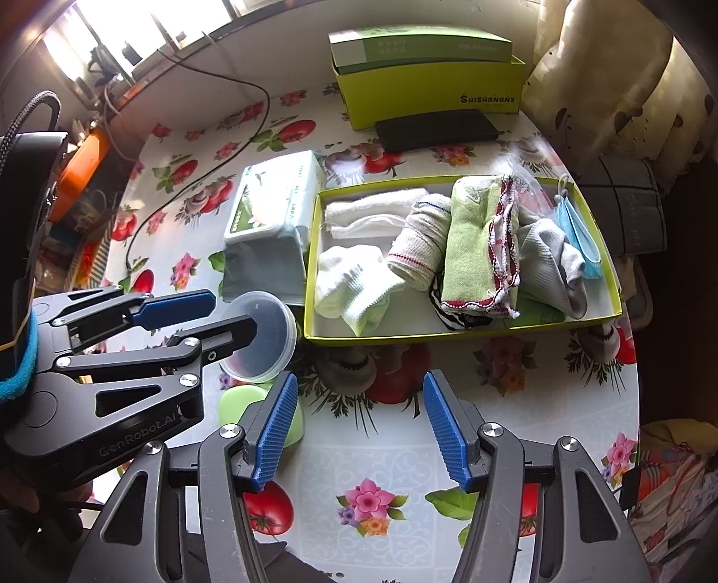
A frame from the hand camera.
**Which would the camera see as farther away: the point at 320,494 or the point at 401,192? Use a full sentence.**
Comparing the point at 320,494 with the point at 401,192, the object at greater depth is the point at 401,192.

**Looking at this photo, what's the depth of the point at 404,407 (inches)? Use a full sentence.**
The range from the camera to the point at 404,407 is 8.4 inches.

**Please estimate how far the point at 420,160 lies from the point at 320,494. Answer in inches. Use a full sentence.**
The estimated distance from the point at 320,494 to the point at 420,160 is 14.7 inches.

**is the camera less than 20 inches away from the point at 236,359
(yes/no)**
Yes.

